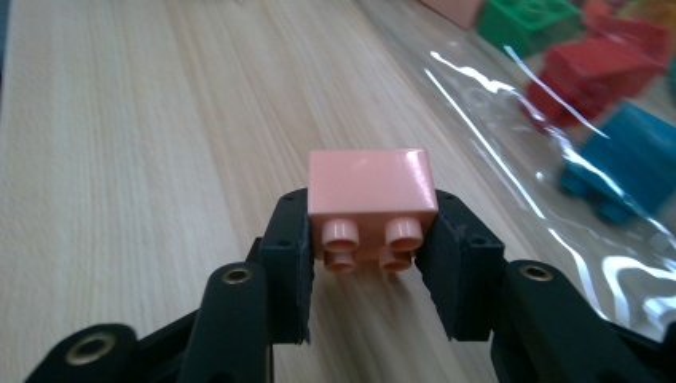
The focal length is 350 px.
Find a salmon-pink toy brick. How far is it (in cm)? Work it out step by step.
Pixel: (372, 197)
Edge pixels: (308, 211), (437, 209)
Apparent size = √((437 − 308)² + (211 − 209)²) = 129 px
Actual size ≈ 3.1 cm
Depth = focal length × actual size ÷ apparent size = 350 × 3.1 ÷ 129 = 8.4 cm
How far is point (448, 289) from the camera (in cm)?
7.6
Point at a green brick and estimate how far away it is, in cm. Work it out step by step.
Pixel: (525, 24)
Edge pixels: (479, 28), (579, 28)
Apparent size = 579 − 479 = 100 px
Actual size ≈ 5.0 cm
Depth = focal length × actual size ÷ apparent size = 350 × 5.0 ÷ 100 = 17.5 cm
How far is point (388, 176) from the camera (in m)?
0.087
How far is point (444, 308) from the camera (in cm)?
7.9
